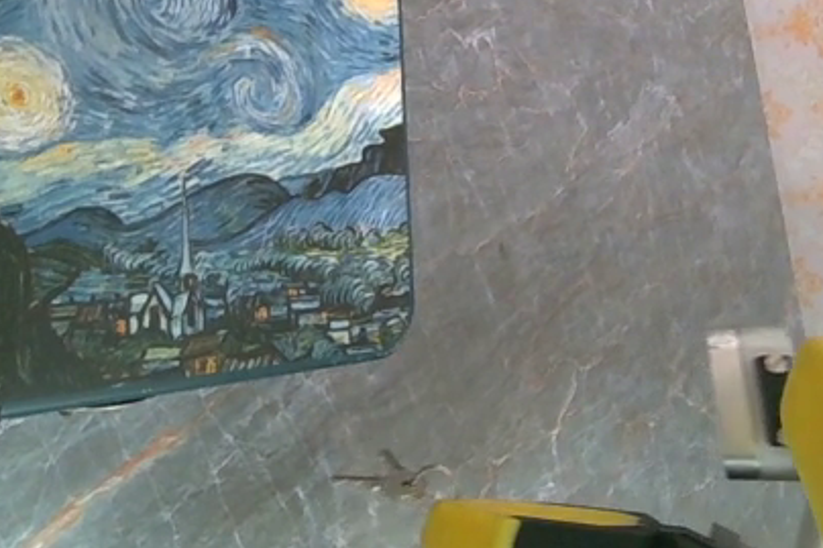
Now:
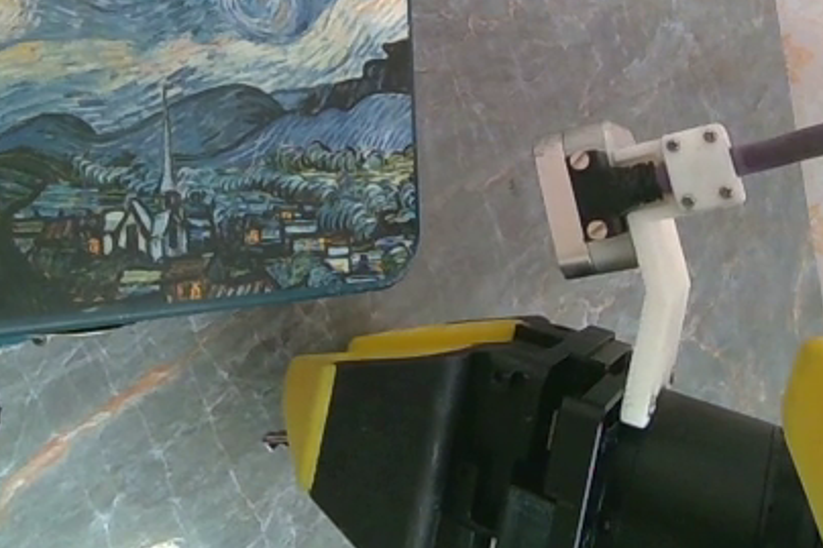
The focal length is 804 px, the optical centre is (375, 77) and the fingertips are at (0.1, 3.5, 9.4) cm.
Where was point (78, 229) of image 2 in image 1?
[107, 311]
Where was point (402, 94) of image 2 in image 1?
[397, 176]
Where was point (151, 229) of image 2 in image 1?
[172, 309]
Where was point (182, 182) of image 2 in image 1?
[199, 265]
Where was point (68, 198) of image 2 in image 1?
[99, 284]
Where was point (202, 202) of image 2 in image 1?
[217, 283]
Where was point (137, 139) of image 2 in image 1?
[160, 227]
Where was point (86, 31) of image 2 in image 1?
[115, 131]
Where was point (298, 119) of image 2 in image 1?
[303, 202]
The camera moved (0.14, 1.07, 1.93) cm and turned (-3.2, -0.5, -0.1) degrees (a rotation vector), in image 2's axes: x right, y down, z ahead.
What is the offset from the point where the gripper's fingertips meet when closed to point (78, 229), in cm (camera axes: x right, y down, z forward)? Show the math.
In image 1: (107, 311)
Lens distortion: small
Without the rotation = (107, 311) rotated by (3.2, 0.5, 0.1) degrees = (118, 262)
Parallax in x = 118 - 78 = 40 px
Pixels from centre = 118 - 375 = -257 px
Depth = (focal length * move right - pixels from centre * move ahead) / parallax = (804 * 0.14 - (-257) * 1.93) / 40 = (112.56 - (-496.01)) / 40 = 608.57 / 40 = 15.2 cm
Right of the camera = (x - centre x) * depth / focal length = (78 - 375) * 15.2 / 804 = -5.6 cm
Down from the camera = (y - centre y) * depth / focal length = (229 - 77) * 15.2 / 804 = 2.9 cm
Offset = (right, down, depth) - fingertips = (-5.6, 2.9, 15.2) - (0.1, 3.5, 9.4) = (-5.7, -0.6, 5.8) cm
Between the fingers? no
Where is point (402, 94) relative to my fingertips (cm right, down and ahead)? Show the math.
In image 1: (397, 176)
Lens distortion: small
Without the rotation = (397, 176) rotated by (3.2, 0.5, 0.1) degrees = (404, 131)
Parallax in y = 131 - 94 = 37 px
Pixels from centre = 131 - 77 = 54 px
Depth = (focal length * move down - pixels from centre * move ahead) / parallax = (804 * 1.07 - 54 * 1.93) / 37 = (860.28 - 104.22) / 37 = 756.06 / 37 = 20.4 cm
Right of the camera = (x - centre x) * depth / focal length = (402 - 375) * 20.4 / 804 = 0.7 cm
Down from the camera = (y - centre y) * depth / focal length = (94 - 77) * 20.4 / 804 = 0.4 cm
Offset = (right, down, depth) - fingertips = (0.7, 0.4, 20.4) - (0.1, 3.5, 9.4) = (0.6, -3.1, 11.0) cm
Between the fingers? no
